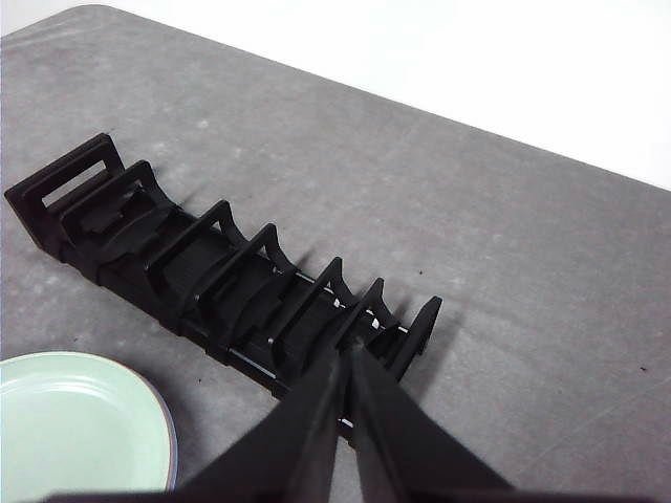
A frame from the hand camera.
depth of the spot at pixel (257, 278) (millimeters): 465
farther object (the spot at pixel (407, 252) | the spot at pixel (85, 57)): spot at pixel (85, 57)
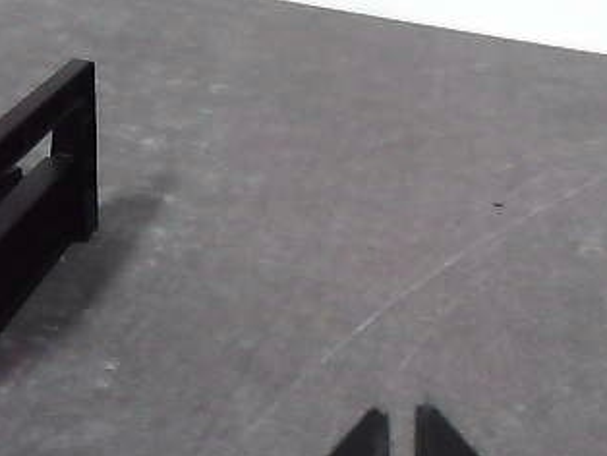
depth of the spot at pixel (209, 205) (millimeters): 425
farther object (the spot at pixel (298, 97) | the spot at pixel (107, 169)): spot at pixel (298, 97)
